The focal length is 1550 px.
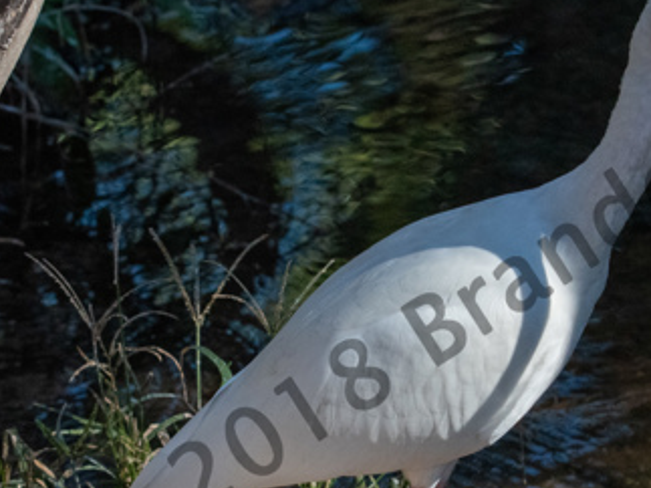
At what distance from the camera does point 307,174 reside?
25.2 feet

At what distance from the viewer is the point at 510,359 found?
364cm

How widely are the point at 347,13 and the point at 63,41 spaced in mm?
1817

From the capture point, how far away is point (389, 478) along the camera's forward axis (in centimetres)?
495

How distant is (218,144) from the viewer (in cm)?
817

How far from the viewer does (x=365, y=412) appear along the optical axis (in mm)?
3677

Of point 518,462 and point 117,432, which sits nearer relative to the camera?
point 117,432

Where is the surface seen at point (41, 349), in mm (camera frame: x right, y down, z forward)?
(-1187, 446, 6606)

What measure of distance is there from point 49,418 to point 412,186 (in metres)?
2.18

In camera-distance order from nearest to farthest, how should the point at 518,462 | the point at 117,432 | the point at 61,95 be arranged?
1. the point at 117,432
2. the point at 518,462
3. the point at 61,95

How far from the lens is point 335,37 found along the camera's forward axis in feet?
30.1

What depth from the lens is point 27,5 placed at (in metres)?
2.94

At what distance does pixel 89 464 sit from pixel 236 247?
2239mm

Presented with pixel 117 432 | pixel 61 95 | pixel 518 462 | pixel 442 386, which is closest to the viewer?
pixel 442 386

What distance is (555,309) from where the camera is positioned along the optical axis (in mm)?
3698

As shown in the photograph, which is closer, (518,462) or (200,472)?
(200,472)

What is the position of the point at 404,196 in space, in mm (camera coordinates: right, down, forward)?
(369, -222, 7291)

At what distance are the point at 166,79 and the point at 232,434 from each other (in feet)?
17.8

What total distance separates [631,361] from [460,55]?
3.13m

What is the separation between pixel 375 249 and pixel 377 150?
12.7 feet

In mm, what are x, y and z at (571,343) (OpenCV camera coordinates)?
(609, 246, 3804)

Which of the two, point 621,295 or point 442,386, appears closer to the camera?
point 442,386

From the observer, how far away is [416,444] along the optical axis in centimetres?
369
